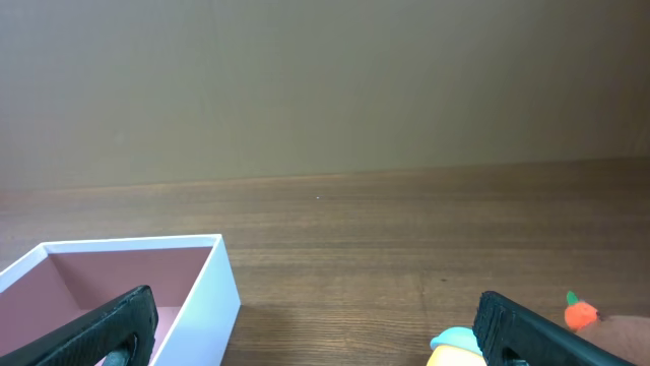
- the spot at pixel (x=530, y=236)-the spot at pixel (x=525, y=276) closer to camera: the spot at pixel (x=525, y=276)
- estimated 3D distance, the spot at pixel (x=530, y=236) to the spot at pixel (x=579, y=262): 5.9 cm
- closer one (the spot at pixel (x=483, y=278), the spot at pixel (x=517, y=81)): the spot at pixel (x=483, y=278)
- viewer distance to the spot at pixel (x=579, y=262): 36.1 cm
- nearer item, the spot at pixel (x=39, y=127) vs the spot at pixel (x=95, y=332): the spot at pixel (x=95, y=332)
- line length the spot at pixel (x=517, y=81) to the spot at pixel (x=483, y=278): 35.9 cm
